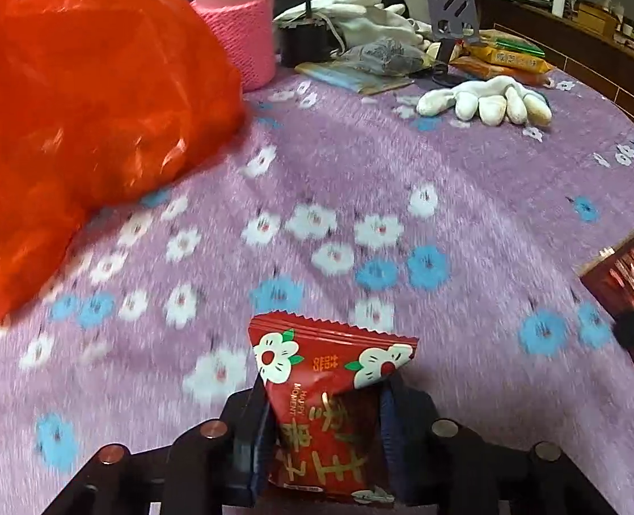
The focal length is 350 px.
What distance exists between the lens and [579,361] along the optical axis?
0.376ft

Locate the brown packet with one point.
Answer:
(629, 275)

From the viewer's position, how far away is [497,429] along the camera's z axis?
0.354 feet

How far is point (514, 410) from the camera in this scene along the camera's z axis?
0.112 m

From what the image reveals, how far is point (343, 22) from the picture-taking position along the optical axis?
35.5 cm

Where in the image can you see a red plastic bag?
(56,93)

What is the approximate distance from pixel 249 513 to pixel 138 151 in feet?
0.647

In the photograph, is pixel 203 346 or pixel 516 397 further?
pixel 203 346

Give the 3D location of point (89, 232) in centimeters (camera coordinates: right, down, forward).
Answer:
(-14.4, -1.7, 18.8)

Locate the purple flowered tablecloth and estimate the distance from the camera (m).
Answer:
(459, 218), 0.177 m

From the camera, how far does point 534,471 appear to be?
0.055 metres

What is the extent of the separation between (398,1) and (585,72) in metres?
0.876

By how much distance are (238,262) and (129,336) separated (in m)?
0.064

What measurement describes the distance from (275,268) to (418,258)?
68mm

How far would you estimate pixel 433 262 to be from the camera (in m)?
0.163

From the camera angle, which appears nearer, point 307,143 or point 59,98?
point 59,98

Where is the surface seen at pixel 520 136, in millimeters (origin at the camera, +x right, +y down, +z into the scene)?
(167, -102, 243)

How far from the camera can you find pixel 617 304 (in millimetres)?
121

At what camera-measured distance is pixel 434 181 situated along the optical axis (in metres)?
0.191
